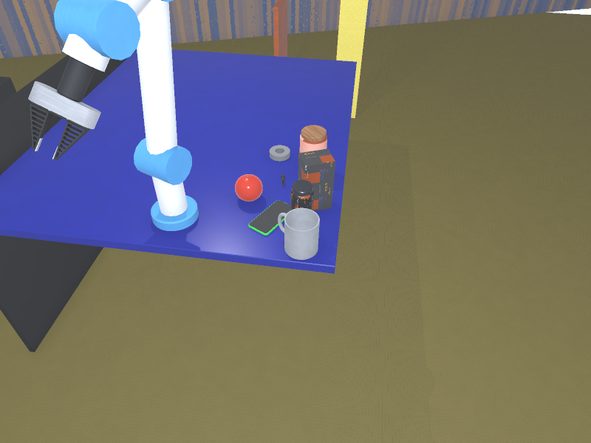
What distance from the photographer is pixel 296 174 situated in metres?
1.448

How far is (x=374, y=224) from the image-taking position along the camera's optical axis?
224.2 centimetres

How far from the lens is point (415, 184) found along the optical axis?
8.197 feet

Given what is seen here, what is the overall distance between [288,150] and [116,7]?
2.661 feet

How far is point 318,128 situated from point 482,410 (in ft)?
3.651

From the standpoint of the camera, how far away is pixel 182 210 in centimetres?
124.0

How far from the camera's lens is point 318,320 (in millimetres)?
1806

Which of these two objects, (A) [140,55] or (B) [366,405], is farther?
(B) [366,405]

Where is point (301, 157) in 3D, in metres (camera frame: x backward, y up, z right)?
(-1.222, 0.175, 0.015)

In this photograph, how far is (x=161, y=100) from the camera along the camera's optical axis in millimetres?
1035

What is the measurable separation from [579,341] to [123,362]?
175.9 centimetres

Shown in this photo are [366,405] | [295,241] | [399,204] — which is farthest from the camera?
[399,204]

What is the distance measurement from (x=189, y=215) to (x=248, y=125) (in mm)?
568

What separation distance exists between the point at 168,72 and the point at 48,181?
0.664m

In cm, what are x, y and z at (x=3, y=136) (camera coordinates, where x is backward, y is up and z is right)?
(-142.3, 27.0, -93.4)

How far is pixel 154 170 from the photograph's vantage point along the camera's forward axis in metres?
1.117

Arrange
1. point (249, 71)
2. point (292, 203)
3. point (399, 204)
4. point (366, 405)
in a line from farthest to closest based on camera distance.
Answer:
point (399, 204) → point (249, 71) → point (366, 405) → point (292, 203)

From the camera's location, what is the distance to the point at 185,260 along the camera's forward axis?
2.047m

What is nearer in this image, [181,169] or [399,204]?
[181,169]

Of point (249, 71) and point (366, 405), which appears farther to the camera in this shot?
point (249, 71)

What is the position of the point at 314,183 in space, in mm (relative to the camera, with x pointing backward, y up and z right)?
(-1242, 106, 53)

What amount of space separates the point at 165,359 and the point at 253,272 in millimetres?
532

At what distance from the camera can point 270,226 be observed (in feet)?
4.098
